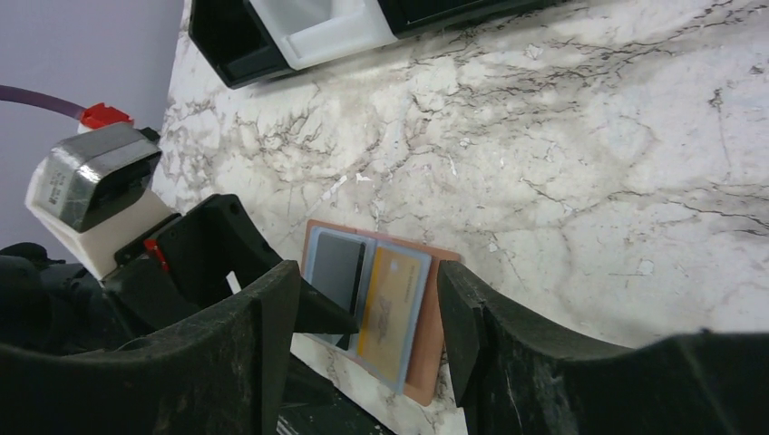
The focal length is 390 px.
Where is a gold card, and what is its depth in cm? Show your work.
Location: (383, 337)
Endpoints: (377, 370), (400, 253)
Span in pixels = √((400 - 377)² + (370 - 253)²) = 119 px
True span ≈ 8.8 cm
Distance = focal length × true span / span in pixels = 390 × 8.8 / 119 = 28.8 cm
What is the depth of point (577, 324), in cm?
21.1
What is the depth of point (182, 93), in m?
0.598
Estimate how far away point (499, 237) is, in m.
0.245
